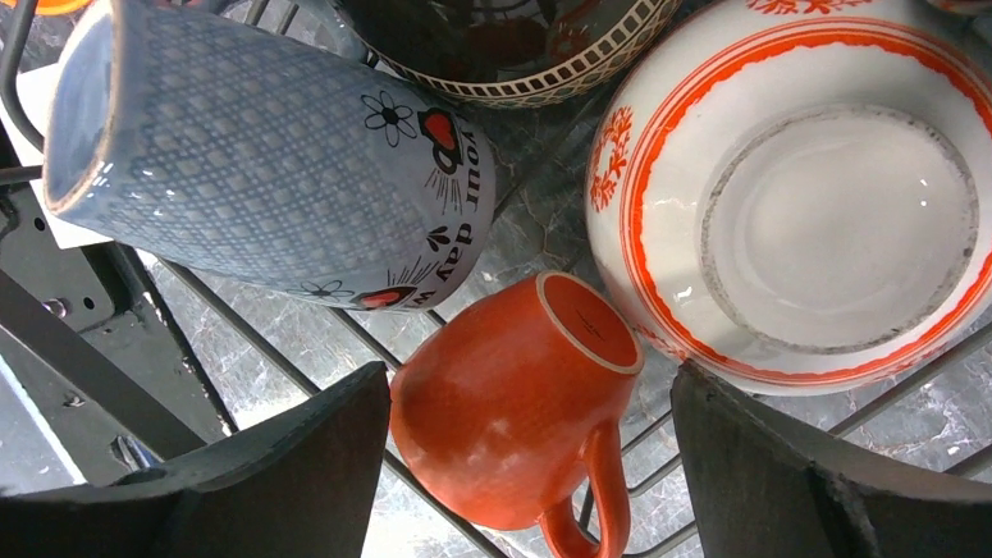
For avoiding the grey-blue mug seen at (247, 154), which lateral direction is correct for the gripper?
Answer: right
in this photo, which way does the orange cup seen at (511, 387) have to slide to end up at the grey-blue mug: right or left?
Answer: left
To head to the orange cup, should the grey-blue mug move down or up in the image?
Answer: down
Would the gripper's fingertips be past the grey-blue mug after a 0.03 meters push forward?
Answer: yes
